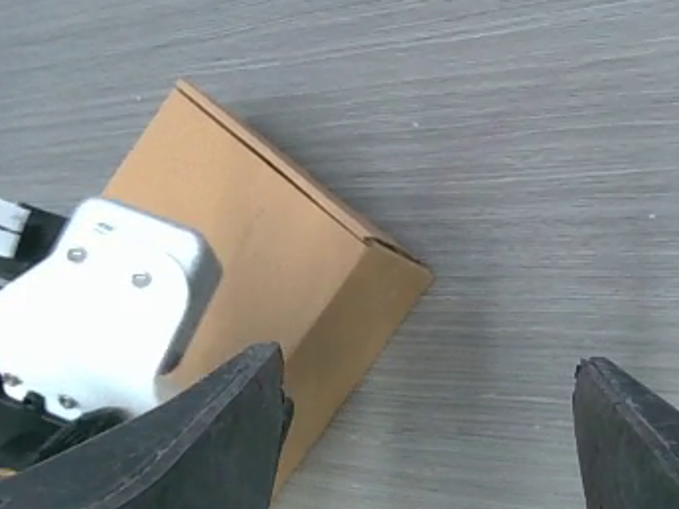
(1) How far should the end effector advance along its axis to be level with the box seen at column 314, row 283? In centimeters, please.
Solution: 16.2 centimeters
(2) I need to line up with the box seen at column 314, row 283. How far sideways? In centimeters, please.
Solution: left: 6.0 centimeters
